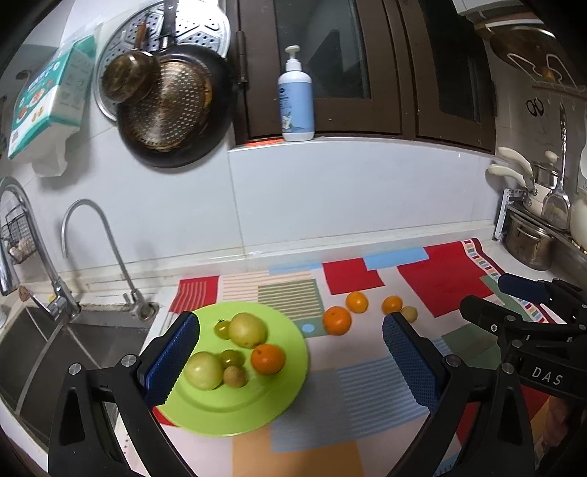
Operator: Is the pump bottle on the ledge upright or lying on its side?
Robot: The pump bottle is standing upright.
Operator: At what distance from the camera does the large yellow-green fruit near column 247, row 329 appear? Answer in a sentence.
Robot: In this image, the depth of the large yellow-green fruit near column 247, row 329 is roughly 27.2 centimeters.
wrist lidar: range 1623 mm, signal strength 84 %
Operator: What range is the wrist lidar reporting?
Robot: The wrist lidar is reporting a range of 1623 mm.
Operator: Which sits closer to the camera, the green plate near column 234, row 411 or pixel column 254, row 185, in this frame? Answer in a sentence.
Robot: Comparing the green plate near column 234, row 411 and pixel column 254, row 185, the smaller distance from the camera belongs to the green plate near column 234, row 411.
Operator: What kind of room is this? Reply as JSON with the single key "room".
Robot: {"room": "kitchen"}
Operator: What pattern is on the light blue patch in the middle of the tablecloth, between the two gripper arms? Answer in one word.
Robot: Striped
